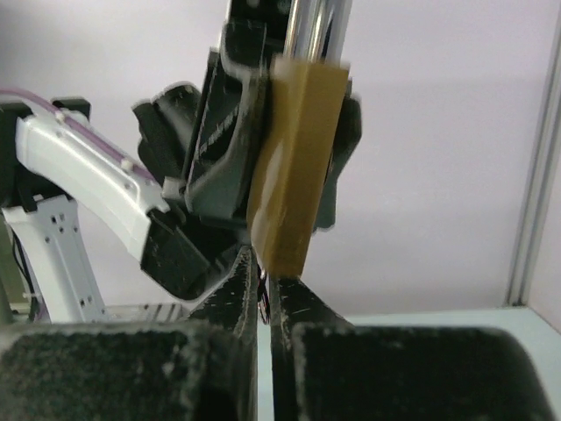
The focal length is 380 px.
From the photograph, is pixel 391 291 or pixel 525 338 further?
pixel 391 291

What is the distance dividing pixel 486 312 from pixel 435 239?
175mm

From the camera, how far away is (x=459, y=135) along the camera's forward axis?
2.365 feet

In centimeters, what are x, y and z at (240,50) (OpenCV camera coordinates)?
(-1.8, -7.2, 16.9)

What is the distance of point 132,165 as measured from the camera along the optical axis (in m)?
0.32

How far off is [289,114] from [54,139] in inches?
12.93

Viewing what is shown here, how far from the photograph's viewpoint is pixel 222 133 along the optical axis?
0.524ft

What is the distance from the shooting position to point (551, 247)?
731 millimetres

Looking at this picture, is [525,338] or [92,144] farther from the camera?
[525,338]

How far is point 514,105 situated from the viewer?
2.320 feet

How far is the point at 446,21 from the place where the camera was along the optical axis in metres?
0.65

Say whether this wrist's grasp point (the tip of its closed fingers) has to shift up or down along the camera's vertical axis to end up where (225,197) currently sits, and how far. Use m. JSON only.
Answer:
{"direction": "up", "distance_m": 0.022}

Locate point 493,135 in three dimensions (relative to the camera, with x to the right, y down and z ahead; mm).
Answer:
(403, -142, 724)

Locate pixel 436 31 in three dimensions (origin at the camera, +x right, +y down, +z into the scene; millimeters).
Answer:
(268, -310, 658)

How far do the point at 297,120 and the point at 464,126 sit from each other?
0.74m

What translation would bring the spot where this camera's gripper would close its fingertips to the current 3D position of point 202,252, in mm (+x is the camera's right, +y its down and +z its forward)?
(-50, 12, 119)

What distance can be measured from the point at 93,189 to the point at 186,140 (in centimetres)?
12.8

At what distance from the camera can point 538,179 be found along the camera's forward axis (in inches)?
29.01

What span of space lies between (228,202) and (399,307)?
0.79 metres

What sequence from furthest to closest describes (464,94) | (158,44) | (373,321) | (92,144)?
(373,321) > (464,94) > (158,44) > (92,144)

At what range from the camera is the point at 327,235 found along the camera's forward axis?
77.9 cm

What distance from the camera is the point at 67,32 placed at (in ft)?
2.07

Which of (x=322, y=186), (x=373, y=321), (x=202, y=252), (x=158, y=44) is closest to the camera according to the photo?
(x=322, y=186)

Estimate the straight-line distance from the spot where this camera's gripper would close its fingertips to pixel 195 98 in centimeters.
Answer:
15.9

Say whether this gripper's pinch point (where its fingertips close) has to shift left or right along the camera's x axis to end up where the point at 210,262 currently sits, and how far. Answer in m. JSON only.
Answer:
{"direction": "left", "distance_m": 0.044}

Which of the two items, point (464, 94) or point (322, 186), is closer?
point (322, 186)

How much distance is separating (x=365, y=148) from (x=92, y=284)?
52.0 centimetres
